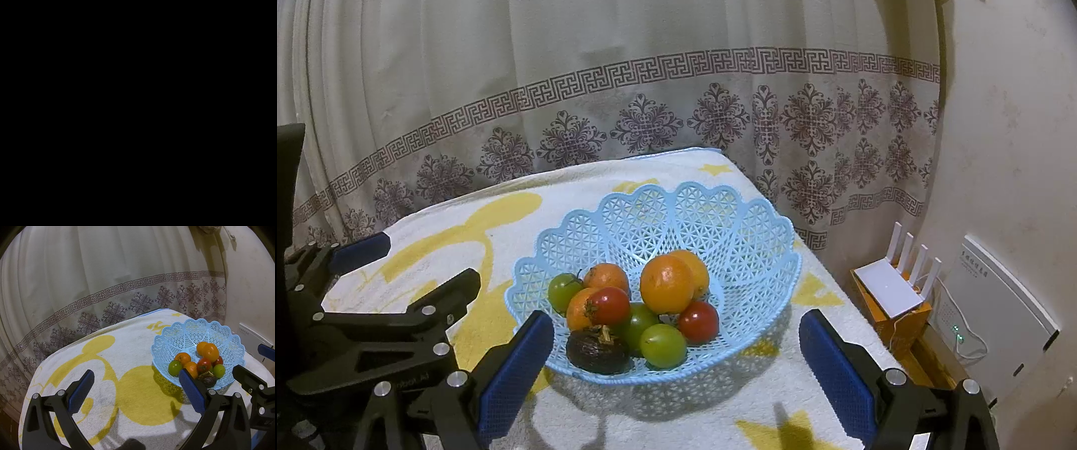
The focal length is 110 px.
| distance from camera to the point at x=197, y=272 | 0.44 metres |
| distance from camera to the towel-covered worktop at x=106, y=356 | 0.33 metres |
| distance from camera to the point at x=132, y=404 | 0.19 metres |
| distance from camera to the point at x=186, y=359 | 0.20 metres |
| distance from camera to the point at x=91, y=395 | 0.22 metres |
